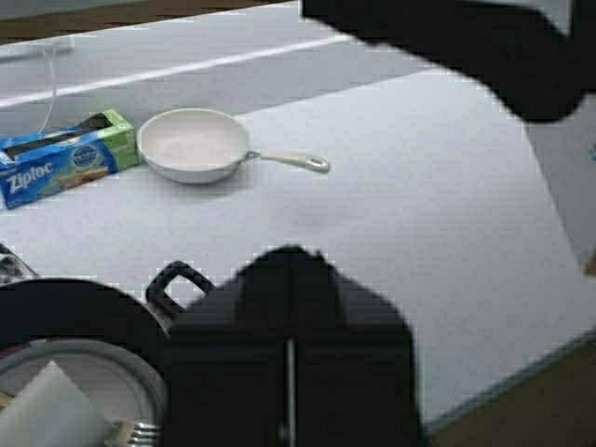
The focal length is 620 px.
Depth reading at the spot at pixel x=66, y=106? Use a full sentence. Relative to the camera, the spot at pixel x=66, y=106 sits at a depth of 31.6 inches.
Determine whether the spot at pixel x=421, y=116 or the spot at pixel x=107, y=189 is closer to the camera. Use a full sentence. Looking at the spot at pixel x=421, y=116 and the spot at pixel x=107, y=189, what sits nearer the lens is the spot at pixel x=107, y=189.
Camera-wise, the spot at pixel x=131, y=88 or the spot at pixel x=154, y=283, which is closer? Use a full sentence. For the spot at pixel x=131, y=88 versus the spot at pixel x=154, y=283, closer to the camera is the spot at pixel x=154, y=283.
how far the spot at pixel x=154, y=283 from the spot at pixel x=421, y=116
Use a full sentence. A string stretched from the spot at pixel x=154, y=283 to the spot at pixel x=421, y=116 would measure 23.0 inches.
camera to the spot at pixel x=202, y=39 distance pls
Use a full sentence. The spot at pixel x=202, y=39 is at a depth of 33.9 inches.
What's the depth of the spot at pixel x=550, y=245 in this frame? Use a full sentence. The spot at pixel x=550, y=245 has a depth from the camera of 30.9 inches.
